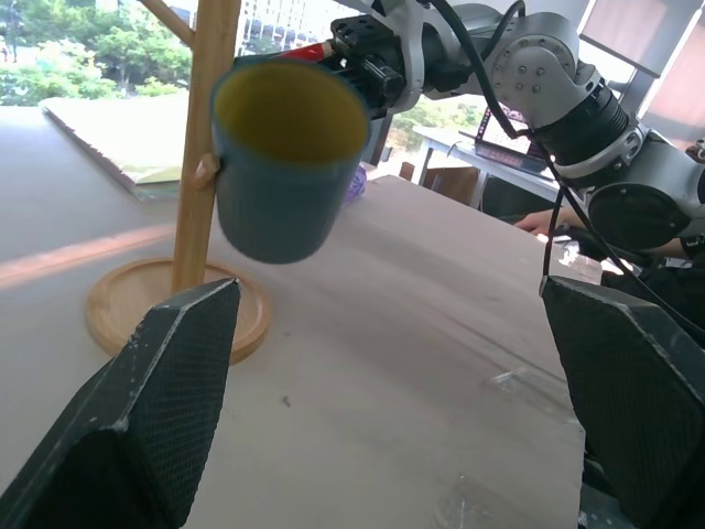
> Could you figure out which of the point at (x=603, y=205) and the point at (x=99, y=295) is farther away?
The point at (x=603, y=205).
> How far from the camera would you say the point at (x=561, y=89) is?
11.6 in.
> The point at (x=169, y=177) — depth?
18.9 in.
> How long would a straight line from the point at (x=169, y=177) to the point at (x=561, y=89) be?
15.5 in.
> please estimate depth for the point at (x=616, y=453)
2.7 in.
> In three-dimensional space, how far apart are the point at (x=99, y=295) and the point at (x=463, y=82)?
11.3 in.
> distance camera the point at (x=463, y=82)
11.8 in.
